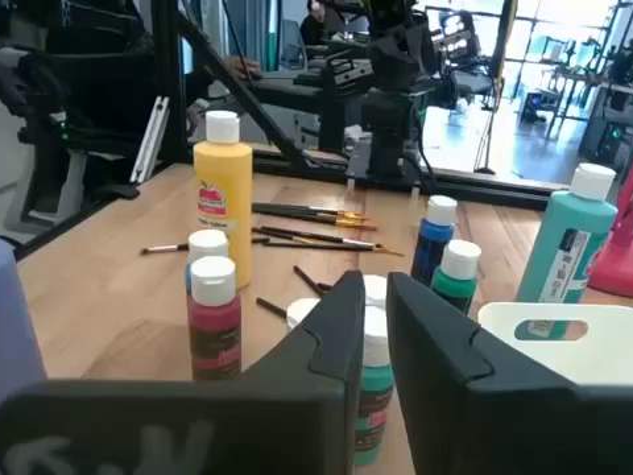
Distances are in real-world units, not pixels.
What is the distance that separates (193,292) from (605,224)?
303 mm

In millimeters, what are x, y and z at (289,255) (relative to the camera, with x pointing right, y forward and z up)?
(-30, 489, -20)

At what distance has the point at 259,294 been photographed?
415 millimetres

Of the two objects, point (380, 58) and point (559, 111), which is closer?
point (380, 58)

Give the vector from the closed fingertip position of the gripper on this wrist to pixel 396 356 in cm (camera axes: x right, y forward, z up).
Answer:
(0.1, -1.2, -0.8)

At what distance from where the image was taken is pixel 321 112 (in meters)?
1.229

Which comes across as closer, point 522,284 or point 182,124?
point 522,284

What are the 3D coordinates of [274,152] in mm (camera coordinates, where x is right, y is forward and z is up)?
(-72, 766, 151)

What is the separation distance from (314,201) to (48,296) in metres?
0.359

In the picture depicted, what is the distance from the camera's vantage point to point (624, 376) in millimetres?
300

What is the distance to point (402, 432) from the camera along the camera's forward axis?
282 mm

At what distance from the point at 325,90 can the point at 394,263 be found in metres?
0.839

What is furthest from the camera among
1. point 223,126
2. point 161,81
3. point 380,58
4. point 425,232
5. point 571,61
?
point 571,61

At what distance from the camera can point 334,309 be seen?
0.081m

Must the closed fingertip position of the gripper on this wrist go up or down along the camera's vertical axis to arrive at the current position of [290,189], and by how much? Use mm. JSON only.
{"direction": "up", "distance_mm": 94}

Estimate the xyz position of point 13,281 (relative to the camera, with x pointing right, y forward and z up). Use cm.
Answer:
(-13.5, 19.8, -2.0)

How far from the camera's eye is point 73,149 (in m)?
0.763

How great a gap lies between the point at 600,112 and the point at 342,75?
5087 millimetres

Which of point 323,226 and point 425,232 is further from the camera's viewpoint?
point 323,226

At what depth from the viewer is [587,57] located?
4.370 metres

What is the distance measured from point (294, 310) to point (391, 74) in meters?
0.377

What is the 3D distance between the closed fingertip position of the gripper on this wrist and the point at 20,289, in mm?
182

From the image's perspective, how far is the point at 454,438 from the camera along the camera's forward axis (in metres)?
0.063

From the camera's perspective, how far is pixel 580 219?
1.037 ft

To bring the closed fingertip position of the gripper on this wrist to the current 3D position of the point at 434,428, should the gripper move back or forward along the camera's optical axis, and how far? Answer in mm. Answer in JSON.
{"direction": "back", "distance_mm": 37}

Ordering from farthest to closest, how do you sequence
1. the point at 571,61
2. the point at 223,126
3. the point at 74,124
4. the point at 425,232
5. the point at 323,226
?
the point at 571,61
the point at 74,124
the point at 323,226
the point at 425,232
the point at 223,126

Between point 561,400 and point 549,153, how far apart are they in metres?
4.817
